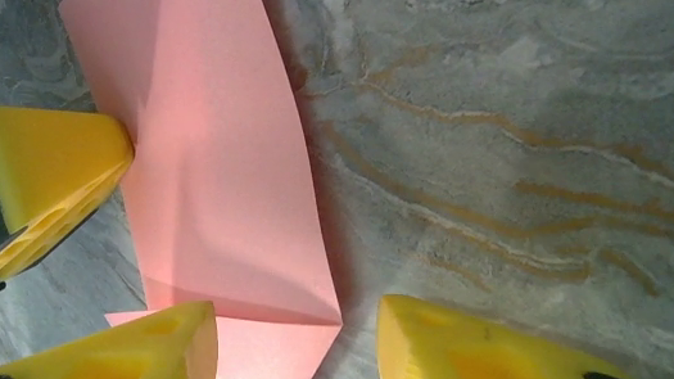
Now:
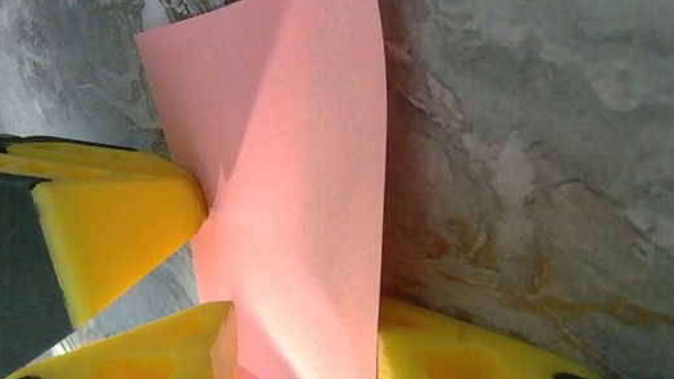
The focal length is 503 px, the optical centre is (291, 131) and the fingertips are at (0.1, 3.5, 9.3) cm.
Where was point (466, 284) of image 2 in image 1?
[323, 96]
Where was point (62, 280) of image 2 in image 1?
out of view
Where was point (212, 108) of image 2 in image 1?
[129, 43]
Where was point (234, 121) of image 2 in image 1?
[147, 45]
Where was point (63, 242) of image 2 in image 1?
out of view
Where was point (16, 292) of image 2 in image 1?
out of view
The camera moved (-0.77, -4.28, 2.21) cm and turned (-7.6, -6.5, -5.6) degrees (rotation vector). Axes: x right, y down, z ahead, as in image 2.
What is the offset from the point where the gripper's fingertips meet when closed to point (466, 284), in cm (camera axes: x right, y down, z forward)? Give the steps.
Match in image 1: (323, 96)
Lens distortion: small
Without the rotation = (323, 96) rotated by (7.6, 6.5, 5.6) degrees = (389, 33)
Parallax in y = 33 - 284 = -251 px
Pixels from centre = 33 - 131 = -98 px
Depth = (focal length · move down - pixels from centre · move ahead) / parallax = (503 · (-4.28) - (-98) · 2.21) / (-251) = (-2152.84 - (-216.58)) / (-251) = -1936.26 / (-251) = 7.7 cm
Right of the camera = (x - centre x) · depth / focal length = (466 - 291) · 7.7 / 503 = 2.7 cm
Down from the camera = (y - centre y) · depth / focal length = (284 - 131) · 7.7 / 503 = 2.3 cm
Offset = (right, down, depth) - fingertips = (2.7, 2.3, 7.7) - (0.1, 3.5, 9.3) = (2.6, -1.2, -1.6) cm
Between the fingers? maybe
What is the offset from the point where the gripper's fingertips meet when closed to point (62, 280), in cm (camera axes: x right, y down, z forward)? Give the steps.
Match in image 1: out of view, so can't triangulate
Depth by eye ≈ 11.0 cm
Right of the camera = (x - centre x) · depth / focal length = (62 - 291) · 11.0 / 503 = -5.0 cm
Down from the camera = (y - centre y) · depth / focal length = (280 - 131) · 11.0 / 503 = 3.3 cm
Offset = (right, down, depth) - fingertips = (-5.0, 3.3, 11.0) - (0.1, 3.5, 9.3) = (-5.1, -0.2, 1.7) cm
Between the fingers? no
